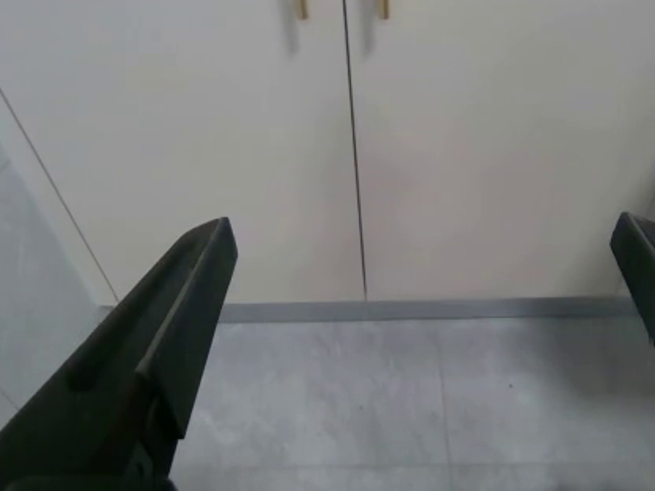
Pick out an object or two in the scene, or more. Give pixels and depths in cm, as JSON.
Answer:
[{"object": "grey floor tiles", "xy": [407, 392], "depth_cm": 84.3}]

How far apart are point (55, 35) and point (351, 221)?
40.5 cm

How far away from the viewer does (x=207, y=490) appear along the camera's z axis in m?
0.77

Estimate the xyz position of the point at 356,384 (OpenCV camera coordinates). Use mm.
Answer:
(52, 238, 867)

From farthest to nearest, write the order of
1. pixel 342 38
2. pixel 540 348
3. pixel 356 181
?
pixel 540 348 > pixel 356 181 > pixel 342 38

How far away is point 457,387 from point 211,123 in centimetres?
56.4

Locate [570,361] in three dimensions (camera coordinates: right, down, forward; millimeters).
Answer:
(428, 203, 844)

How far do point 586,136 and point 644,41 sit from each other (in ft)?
0.41

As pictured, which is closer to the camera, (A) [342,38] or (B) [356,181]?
(A) [342,38]

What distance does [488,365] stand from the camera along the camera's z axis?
0.86 metres

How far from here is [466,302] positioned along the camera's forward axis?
922mm

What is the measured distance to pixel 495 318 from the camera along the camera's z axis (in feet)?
3.02

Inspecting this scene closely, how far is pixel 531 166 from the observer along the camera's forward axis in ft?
2.09

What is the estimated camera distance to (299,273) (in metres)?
0.82

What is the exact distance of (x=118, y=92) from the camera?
622 millimetres

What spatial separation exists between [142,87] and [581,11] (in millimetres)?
491

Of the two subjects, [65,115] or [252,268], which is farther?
[252,268]

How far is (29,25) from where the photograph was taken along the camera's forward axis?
0.58m
